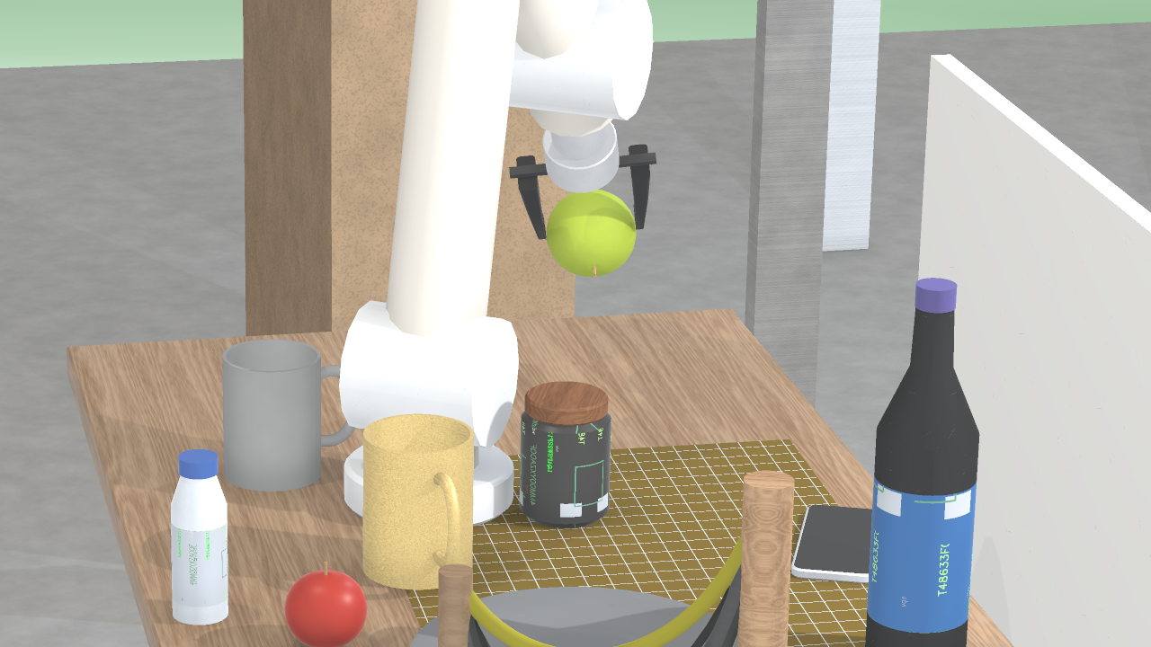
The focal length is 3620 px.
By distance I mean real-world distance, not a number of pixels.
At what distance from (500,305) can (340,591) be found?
6.616 ft

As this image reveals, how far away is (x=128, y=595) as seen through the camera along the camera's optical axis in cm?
476.5

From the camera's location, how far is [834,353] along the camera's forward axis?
5717 mm

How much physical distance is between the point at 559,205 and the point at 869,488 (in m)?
0.448

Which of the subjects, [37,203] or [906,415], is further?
[37,203]

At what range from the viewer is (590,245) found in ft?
10.861

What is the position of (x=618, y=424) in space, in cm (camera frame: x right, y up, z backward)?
(3.8, -8.9, -320.0)

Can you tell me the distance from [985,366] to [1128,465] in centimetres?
35.7

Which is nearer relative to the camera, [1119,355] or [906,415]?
[906,415]

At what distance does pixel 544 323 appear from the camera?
11.326ft

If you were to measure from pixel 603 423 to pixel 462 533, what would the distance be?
0.175 metres

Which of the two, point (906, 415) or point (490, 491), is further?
point (490, 491)

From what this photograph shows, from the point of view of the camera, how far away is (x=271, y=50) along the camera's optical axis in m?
5.049

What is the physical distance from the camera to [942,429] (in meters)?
2.644

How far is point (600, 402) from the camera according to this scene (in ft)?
9.684

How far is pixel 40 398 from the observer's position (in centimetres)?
545.1

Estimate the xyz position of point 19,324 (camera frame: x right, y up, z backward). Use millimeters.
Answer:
(-886, -2, -5763)

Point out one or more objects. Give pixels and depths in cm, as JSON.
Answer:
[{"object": "bottle", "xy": [924, 491], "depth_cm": 265.3}]
